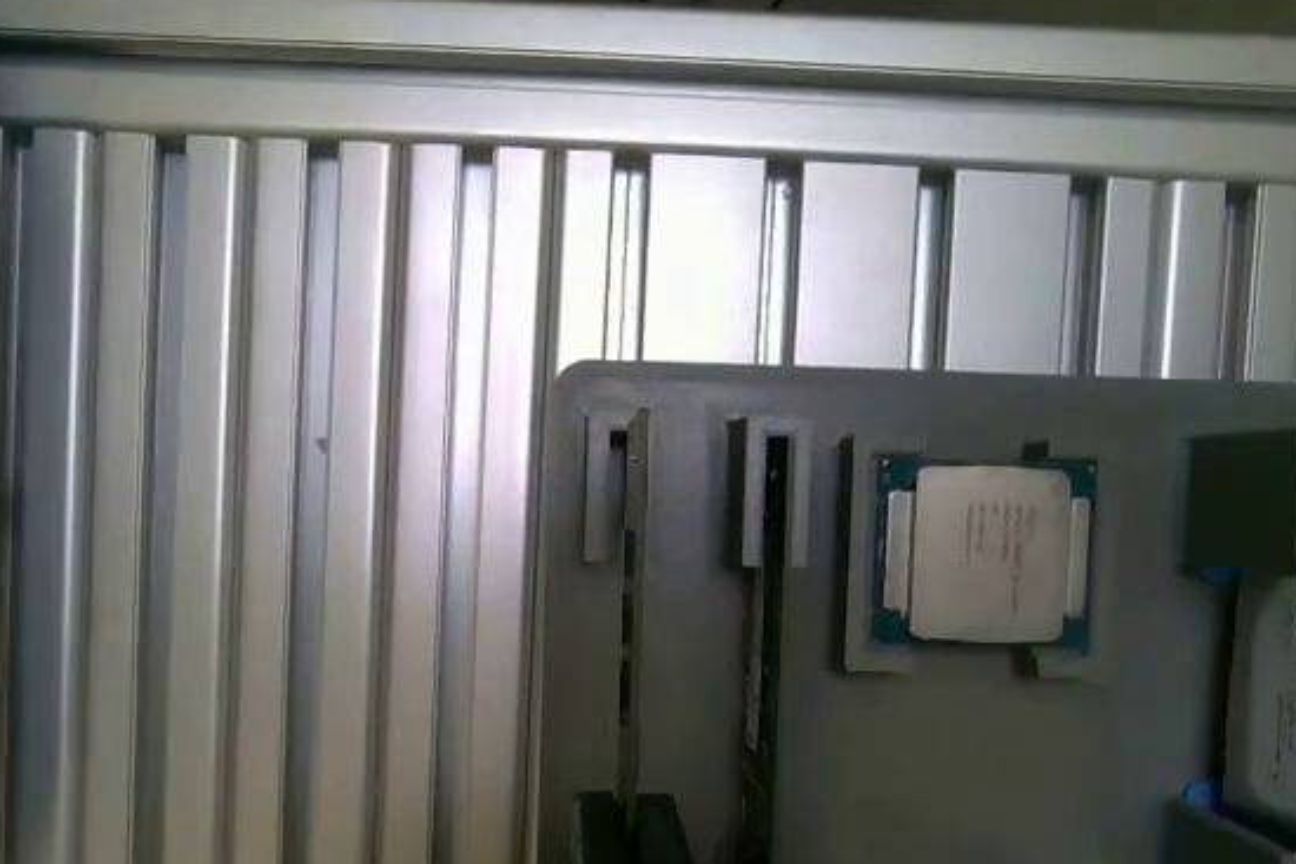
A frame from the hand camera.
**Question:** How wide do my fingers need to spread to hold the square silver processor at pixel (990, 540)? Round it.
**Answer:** 0.04 m

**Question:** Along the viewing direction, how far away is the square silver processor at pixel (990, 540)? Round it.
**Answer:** 0.22 m

